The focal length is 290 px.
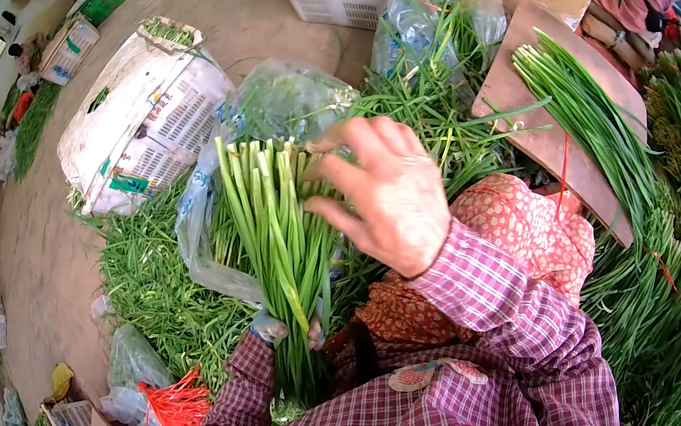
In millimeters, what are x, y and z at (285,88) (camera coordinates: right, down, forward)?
(-122, -290, 613)

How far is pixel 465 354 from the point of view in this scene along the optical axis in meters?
0.333

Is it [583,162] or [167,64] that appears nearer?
[583,162]

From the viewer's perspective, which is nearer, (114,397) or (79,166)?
(79,166)

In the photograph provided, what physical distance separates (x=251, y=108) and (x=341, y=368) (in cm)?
54.1

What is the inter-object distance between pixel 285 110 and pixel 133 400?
1047 millimetres

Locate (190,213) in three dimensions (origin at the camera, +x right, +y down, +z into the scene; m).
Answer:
(-0.373, -0.002, 0.650)

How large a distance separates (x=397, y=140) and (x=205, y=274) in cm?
61.1

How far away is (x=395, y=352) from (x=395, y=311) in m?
0.066

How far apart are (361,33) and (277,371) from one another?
1.051 metres

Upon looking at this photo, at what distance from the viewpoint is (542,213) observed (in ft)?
1.256

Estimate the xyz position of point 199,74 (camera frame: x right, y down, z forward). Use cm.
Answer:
(-40.4, -41.7, 70.4)

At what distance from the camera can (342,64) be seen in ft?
2.958

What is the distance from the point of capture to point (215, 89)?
2.574 ft

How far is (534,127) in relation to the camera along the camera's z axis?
0.377 metres

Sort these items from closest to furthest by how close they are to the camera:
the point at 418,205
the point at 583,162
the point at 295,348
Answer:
1. the point at 418,205
2. the point at 295,348
3. the point at 583,162

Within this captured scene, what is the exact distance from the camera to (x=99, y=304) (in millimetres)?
935

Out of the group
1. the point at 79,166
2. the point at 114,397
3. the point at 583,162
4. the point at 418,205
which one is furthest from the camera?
the point at 114,397

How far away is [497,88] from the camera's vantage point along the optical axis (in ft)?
1.342

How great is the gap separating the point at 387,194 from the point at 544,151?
37.6cm

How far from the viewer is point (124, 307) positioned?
0.866 metres

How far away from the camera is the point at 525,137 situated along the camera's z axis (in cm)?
39.2

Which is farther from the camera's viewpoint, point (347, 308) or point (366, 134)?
point (347, 308)
